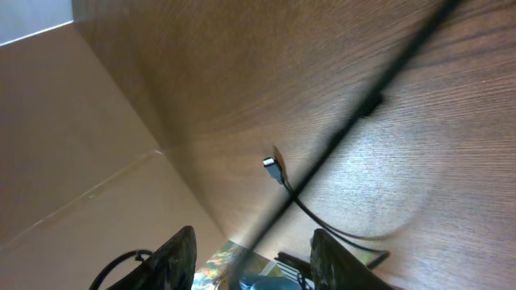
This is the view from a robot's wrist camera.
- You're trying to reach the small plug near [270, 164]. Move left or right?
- right
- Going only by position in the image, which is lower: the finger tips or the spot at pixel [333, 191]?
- the finger tips
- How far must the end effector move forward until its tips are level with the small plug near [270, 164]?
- 27.9 centimetres
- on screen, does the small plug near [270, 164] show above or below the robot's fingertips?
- above
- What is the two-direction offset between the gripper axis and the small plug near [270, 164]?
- right by 2.0 centimetres; down by 12.2 centimetres
